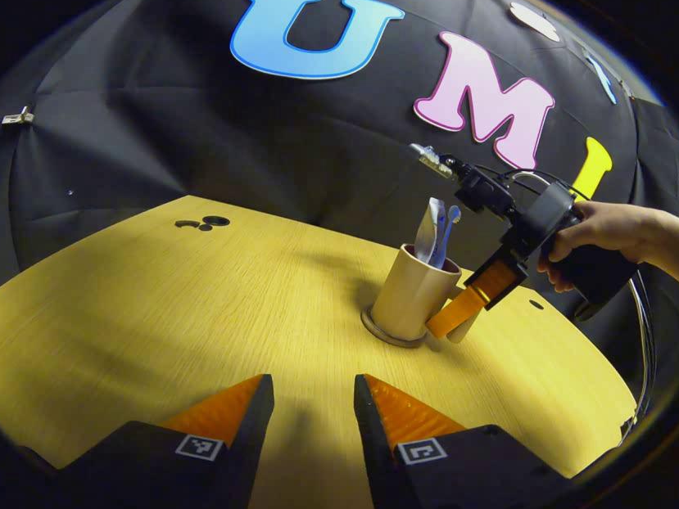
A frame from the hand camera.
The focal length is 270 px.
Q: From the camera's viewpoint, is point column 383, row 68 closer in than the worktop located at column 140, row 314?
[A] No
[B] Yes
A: [A] No
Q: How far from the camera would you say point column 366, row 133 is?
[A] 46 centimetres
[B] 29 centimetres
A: [A] 46 centimetres
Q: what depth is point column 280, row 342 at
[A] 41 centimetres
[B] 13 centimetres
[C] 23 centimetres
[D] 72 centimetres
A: [C] 23 centimetres
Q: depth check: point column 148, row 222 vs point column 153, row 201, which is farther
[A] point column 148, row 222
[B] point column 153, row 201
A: [B] point column 153, row 201
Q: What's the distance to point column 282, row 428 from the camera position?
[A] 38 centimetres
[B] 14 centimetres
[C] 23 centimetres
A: [B] 14 centimetres
